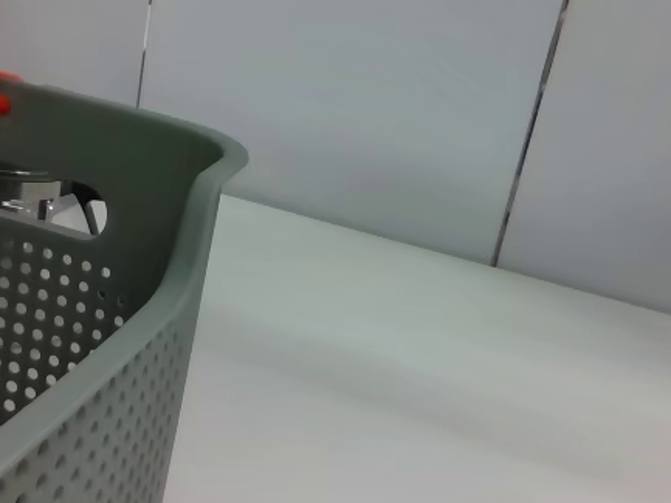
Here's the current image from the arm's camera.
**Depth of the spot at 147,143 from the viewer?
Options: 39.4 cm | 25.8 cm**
39.4 cm

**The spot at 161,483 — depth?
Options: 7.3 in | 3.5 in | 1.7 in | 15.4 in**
15.4 in

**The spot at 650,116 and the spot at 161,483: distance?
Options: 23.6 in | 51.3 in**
23.6 in

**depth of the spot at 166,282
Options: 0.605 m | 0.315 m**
0.315 m

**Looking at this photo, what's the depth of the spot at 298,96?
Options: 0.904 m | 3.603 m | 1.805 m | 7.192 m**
0.904 m

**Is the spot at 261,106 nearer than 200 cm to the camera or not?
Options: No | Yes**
Yes

